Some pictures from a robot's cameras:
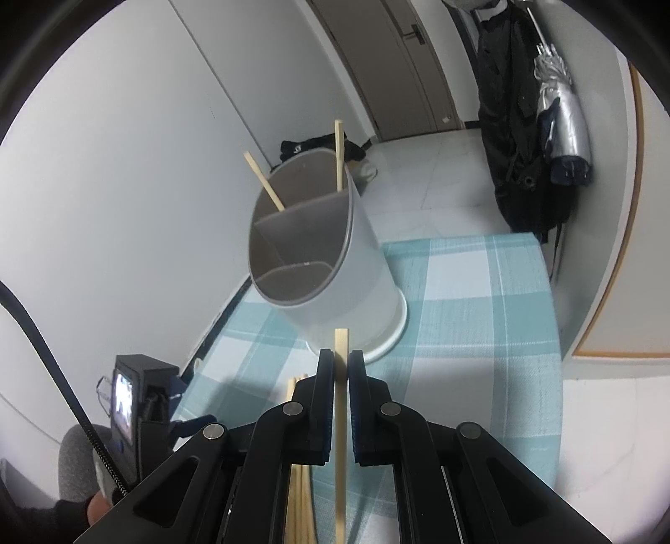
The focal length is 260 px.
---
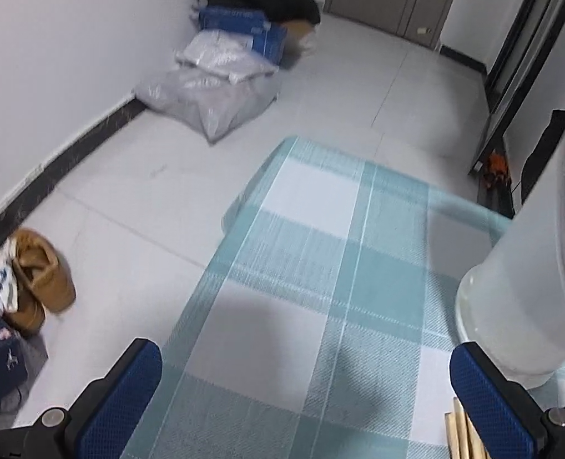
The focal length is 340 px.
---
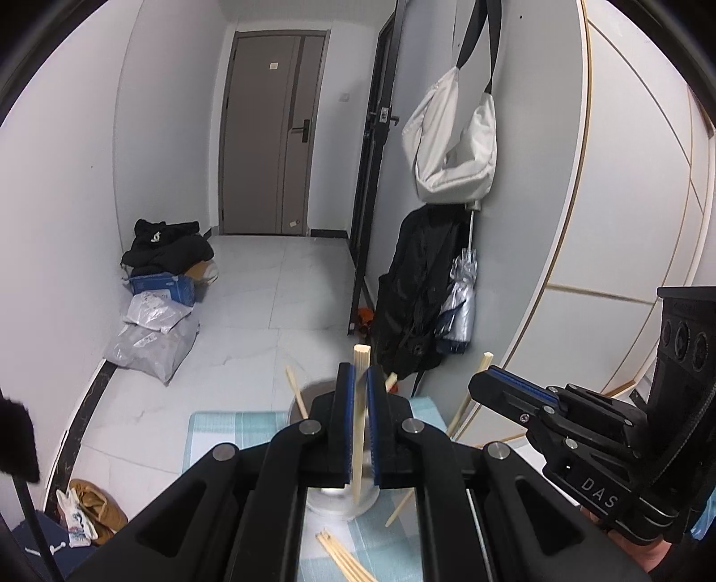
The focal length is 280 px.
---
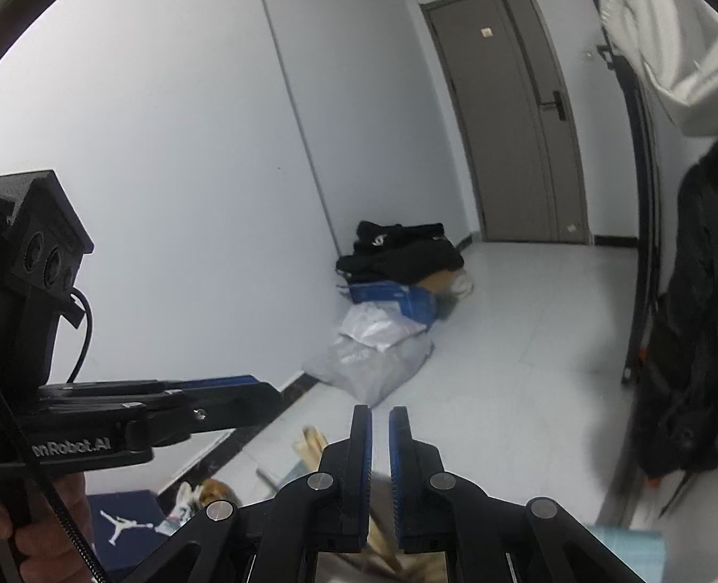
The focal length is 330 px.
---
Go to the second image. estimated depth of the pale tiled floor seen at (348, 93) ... 1.33 meters
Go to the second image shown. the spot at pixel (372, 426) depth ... 0.18 meters
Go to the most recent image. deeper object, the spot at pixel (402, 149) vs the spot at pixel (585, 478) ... the spot at pixel (402, 149)
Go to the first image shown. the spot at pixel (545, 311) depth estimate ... 0.19 meters
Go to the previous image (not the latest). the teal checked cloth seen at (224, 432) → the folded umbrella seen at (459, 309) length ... 0.50 meters
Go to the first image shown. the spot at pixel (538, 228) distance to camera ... 0.40 meters
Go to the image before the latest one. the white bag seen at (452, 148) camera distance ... 0.47 meters
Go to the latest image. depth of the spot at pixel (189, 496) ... 0.74 meters
